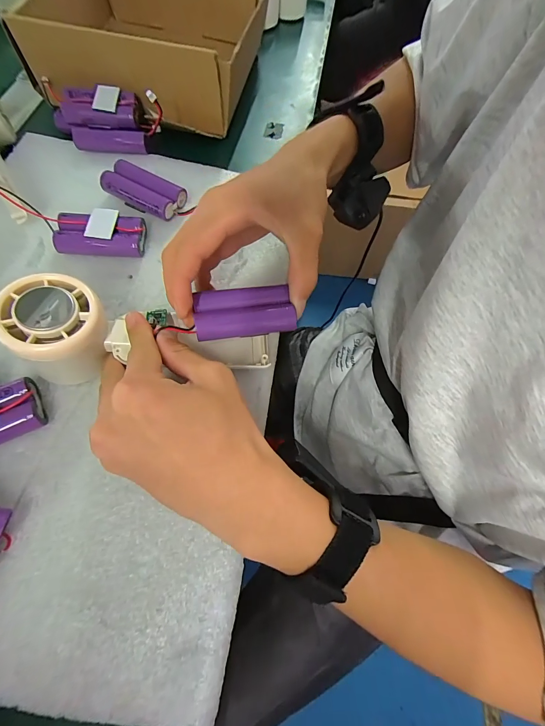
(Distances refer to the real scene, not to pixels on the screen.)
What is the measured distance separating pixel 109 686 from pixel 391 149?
44.9cm

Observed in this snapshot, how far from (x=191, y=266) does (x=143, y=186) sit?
0.496 feet

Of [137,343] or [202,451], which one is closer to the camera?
[202,451]

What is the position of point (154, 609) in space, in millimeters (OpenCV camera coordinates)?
(-66, 139, 177)

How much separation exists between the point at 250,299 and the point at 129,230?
130 mm

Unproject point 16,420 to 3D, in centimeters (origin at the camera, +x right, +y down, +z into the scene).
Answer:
(-15.8, 3.6, 19.5)

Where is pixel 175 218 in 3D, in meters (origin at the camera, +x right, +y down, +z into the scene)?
(-0.087, -0.130, 0.283)

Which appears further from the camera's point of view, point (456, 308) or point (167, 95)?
point (167, 95)

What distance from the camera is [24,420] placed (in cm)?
19.7

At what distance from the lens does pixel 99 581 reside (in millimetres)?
179

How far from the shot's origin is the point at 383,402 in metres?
0.323

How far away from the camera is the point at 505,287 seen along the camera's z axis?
188mm

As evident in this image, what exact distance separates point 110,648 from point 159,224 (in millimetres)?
299

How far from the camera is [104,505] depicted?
19.4cm

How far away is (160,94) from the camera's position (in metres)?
0.310

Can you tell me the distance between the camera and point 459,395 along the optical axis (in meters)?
0.230

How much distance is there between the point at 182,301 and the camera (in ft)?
0.603

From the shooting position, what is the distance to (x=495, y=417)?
20.0 cm

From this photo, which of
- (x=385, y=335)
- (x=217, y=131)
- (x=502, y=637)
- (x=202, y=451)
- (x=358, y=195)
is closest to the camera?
(x=202, y=451)

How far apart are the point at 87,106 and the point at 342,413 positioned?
1.303 ft

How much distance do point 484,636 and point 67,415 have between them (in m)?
0.285

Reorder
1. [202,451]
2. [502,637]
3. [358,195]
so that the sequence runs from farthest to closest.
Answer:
1. [358,195]
2. [502,637]
3. [202,451]

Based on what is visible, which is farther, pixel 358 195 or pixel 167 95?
pixel 167 95
